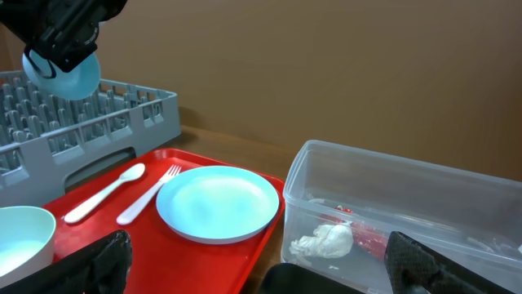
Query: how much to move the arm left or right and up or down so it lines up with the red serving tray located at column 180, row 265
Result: Left 3.6 inches, down 7.2 inches
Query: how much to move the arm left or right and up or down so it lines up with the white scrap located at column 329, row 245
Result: Right 2.9 inches, down 5.6 inches
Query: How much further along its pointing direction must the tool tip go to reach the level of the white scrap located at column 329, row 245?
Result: 5.5 inches
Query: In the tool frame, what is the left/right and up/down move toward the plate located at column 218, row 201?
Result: Left 2.6 inches, down 7.2 inches
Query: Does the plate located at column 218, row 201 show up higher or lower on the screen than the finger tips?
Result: Higher
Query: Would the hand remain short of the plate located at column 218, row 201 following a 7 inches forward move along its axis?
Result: Yep
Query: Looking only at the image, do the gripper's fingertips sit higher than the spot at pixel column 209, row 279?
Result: Yep
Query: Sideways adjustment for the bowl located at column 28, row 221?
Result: Left 10.5 inches
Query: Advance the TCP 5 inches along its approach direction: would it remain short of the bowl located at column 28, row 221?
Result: Yep
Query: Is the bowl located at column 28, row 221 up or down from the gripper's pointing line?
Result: Down
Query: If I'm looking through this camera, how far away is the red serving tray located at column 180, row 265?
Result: 12.1 inches
